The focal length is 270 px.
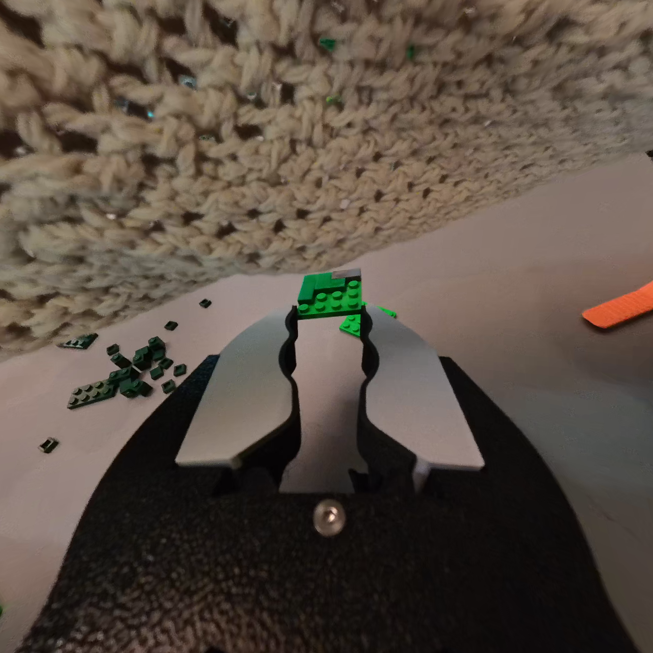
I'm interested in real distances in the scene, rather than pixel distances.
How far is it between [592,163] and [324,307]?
0.106 metres

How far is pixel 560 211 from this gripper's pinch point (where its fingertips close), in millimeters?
274

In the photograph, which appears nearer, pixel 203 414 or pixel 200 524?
pixel 200 524

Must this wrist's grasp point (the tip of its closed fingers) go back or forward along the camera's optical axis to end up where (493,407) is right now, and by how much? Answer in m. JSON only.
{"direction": "back", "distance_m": 0.068}

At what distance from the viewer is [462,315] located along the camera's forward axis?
20.3 cm

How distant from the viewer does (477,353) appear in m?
0.182

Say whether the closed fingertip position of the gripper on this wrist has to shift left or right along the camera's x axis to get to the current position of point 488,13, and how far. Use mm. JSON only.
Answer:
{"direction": "right", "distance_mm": 26}

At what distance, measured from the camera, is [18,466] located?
17.6cm

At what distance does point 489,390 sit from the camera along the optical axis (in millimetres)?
165

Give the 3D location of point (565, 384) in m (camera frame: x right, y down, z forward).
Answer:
(0.140, 0.034, 0.161)

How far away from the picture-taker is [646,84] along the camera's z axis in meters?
0.068

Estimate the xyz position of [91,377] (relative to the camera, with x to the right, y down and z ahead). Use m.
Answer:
(-0.185, 0.040, 0.216)

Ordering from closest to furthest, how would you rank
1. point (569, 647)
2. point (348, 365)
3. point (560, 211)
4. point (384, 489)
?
point (569, 647) < point (384, 489) < point (348, 365) < point (560, 211)

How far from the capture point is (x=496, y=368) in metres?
0.173

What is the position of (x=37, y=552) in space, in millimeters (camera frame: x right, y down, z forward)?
(-152, 119, 144)

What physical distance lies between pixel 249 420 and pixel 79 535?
36 mm

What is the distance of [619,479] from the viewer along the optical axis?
0.424ft

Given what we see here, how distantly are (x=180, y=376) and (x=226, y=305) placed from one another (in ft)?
0.239

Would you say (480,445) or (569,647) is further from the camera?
(480,445)

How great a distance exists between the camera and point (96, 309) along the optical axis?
6.6 centimetres

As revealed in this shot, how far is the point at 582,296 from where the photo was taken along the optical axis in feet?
0.650

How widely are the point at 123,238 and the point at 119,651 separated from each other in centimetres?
6.0

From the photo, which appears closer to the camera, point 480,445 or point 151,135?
point 151,135

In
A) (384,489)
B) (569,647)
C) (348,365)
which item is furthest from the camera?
(348,365)

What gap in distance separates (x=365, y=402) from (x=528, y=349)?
158 millimetres

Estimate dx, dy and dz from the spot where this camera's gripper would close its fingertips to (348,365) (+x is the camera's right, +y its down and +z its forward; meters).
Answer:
(0.015, 0.036, 0.046)

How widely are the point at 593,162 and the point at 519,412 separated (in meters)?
0.123
